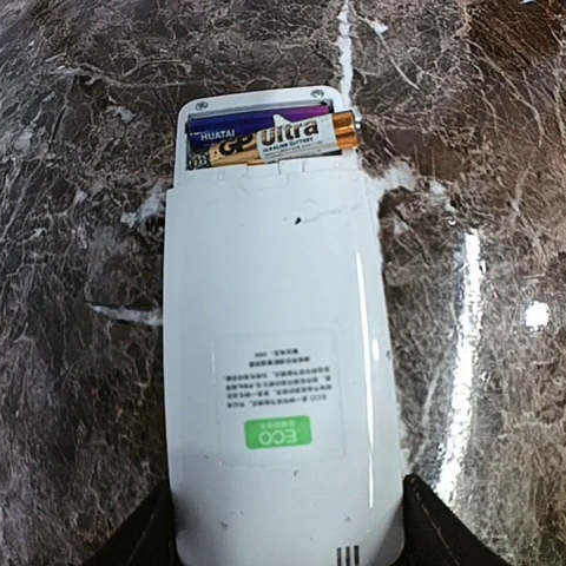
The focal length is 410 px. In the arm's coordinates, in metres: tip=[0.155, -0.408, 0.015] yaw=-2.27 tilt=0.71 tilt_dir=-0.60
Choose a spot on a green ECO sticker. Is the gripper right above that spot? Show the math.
Green ECO sticker: pixel (289, 430)
Going straight down, the gripper lands at: (291, 499)
Offset right in the image: about 0.000 m
Offset up in the image: about 0.018 m
Image right, in the arm's axes = (cos(yaw), sin(yaw)) = (cos(-2.27), sin(-2.27)) = (-0.644, -0.765)
Image up, in the arm's axes = (-sin(yaw), cos(yaw)) = (0.765, -0.644)
Move = offset right * image right + offset up * image up = 0.000 * (-0.644, -0.765) + 0.018 * (0.765, -0.644) = (0.014, -0.012) m
Goal = tip + move = (0.155, -0.408) + (0.014, -0.012) = (0.169, -0.420) m
Length of the move = sqrt(0.014^2 + (-0.012)^2) = 0.018 m
Lined up (within 0.02 m)? 0.018 < 0.02, so yes
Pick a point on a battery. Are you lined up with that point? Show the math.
Battery: pixel (331, 132)
Going straight down, the gripper lands at: (291, 499)
Offset right in the image: about 0.014 m
Offset up in the image: about 0.094 m
Image right, in the arm's axes = (cos(yaw), sin(yaw)) = (cos(-2.27), sin(-2.27)) = (-0.644, -0.765)
Image up, in the arm's axes = (-sin(yaw), cos(yaw)) = (0.765, -0.644)
Move = offset right * image right + offset up * image up = 0.014 * (-0.644, -0.765) + 0.094 * (0.765, -0.644) = (0.063, -0.071) m
Goal = tip + move = (0.155, -0.408) + (0.063, -0.071) = (0.218, -0.479) m
Length of the move = sqrt(0.063^2 + (-0.071)^2) = 0.095 m
Lined up (within 0.02 m)? 0.095 >= 0.02, so no
